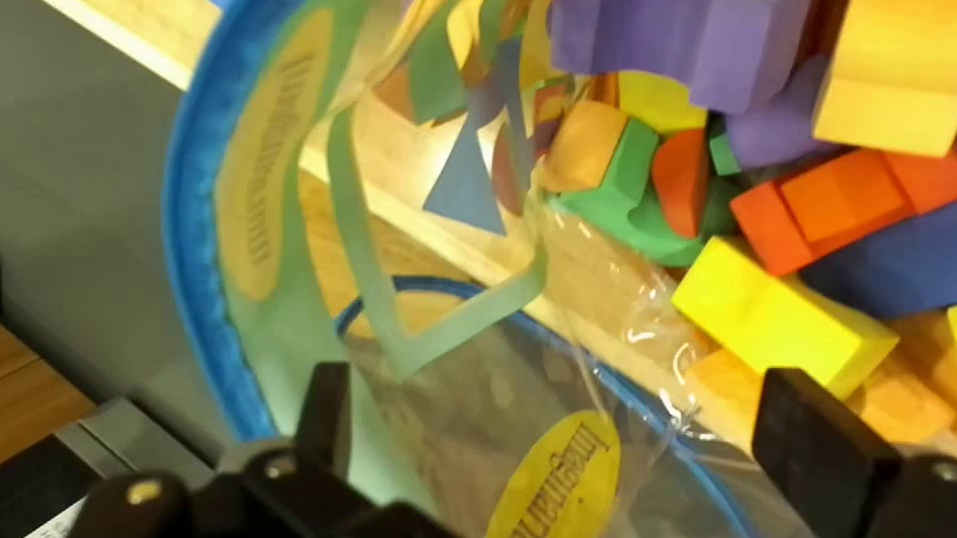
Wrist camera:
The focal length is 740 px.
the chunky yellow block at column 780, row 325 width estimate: 1.6 inches
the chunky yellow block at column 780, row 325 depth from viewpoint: 12.1 inches
